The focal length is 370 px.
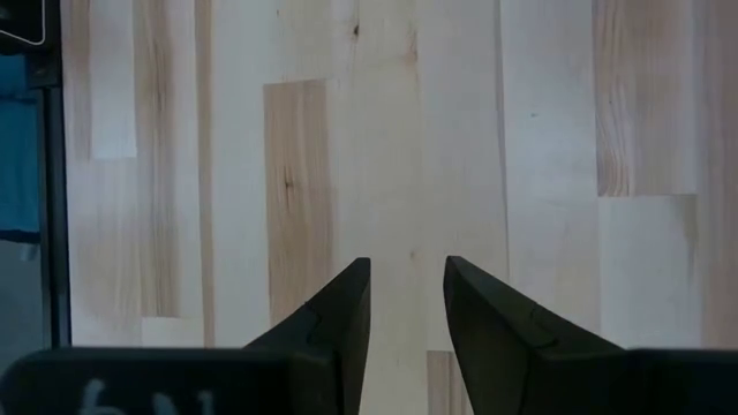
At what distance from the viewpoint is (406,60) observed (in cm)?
19.9

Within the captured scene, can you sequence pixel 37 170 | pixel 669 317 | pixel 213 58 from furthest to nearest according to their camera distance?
pixel 37 170, pixel 213 58, pixel 669 317

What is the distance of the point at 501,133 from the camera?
0.626ft

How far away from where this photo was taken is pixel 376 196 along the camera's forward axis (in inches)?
7.98

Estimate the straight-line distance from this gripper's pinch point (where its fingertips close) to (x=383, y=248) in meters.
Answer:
0.09

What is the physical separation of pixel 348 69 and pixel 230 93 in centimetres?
7.2

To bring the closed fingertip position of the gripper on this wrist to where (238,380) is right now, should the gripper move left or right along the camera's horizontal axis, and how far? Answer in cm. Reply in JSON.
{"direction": "left", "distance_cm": 2.3}

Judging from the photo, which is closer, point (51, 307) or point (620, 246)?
point (620, 246)

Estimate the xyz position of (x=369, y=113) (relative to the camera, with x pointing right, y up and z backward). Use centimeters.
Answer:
(-0.1, 5.2, -20.3)

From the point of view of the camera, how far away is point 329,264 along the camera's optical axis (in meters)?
0.21

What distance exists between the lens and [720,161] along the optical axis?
0.17 m

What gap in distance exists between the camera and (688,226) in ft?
0.57

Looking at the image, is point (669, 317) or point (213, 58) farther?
point (213, 58)

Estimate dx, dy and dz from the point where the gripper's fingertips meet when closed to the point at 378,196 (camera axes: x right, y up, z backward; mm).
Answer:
(-7, 25, -93)

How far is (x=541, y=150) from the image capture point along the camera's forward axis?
187 mm

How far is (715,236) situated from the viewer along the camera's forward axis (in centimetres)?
17.3

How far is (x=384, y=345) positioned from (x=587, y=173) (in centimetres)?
13.6

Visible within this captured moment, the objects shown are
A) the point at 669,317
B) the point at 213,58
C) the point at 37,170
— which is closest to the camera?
the point at 669,317

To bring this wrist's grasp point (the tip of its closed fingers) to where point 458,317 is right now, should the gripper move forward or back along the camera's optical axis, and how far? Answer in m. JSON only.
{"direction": "back", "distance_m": 0.020}

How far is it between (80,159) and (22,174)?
4.6 cm

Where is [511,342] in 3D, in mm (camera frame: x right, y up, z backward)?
(24, -23, -64)

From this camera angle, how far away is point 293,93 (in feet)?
0.69

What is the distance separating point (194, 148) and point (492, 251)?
7.12 inches

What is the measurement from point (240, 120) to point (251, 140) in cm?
1.4

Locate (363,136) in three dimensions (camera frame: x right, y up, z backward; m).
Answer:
(-0.004, 0.039, -0.204)

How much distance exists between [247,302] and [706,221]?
23.8 centimetres
